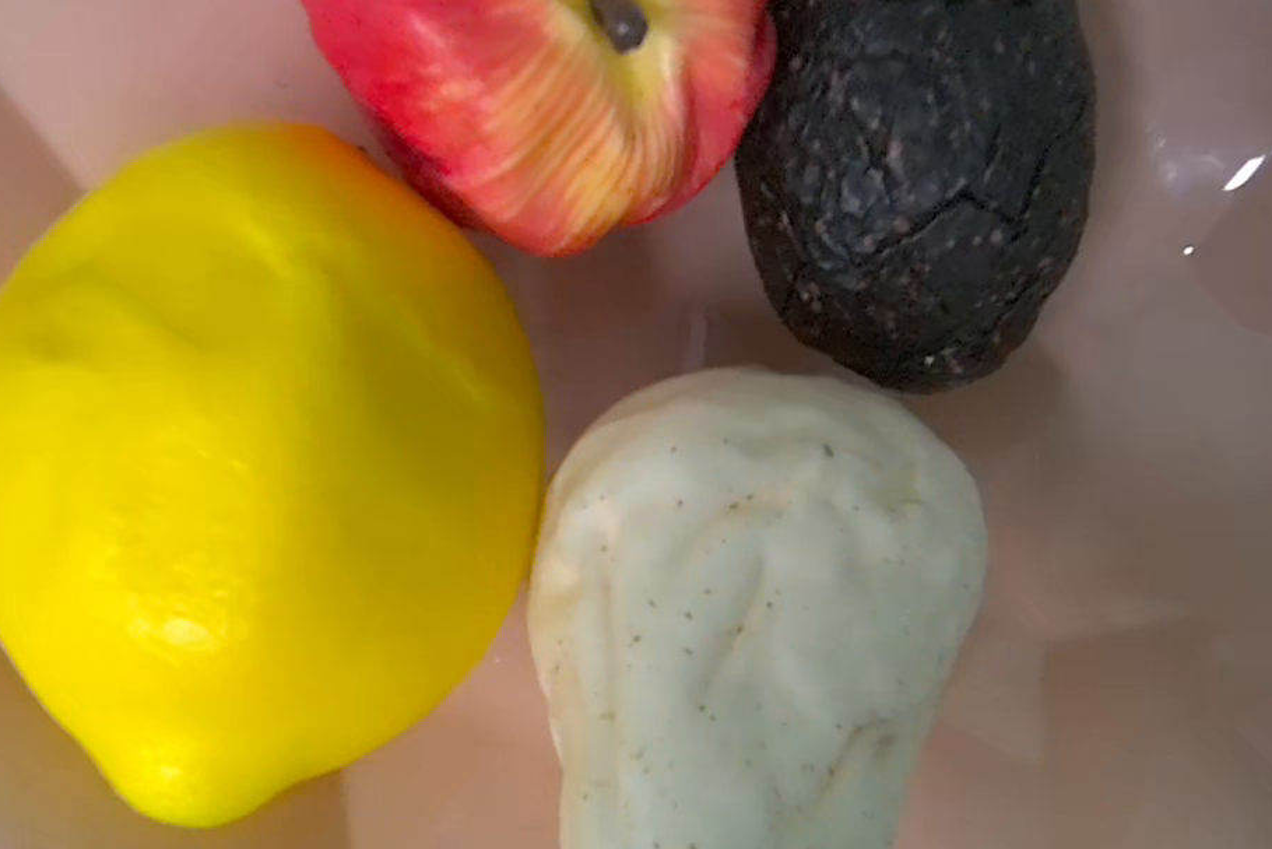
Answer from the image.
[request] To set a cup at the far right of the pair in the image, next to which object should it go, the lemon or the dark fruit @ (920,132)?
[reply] The dark fruit.
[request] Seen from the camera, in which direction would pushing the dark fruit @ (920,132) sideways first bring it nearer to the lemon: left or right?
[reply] Left.
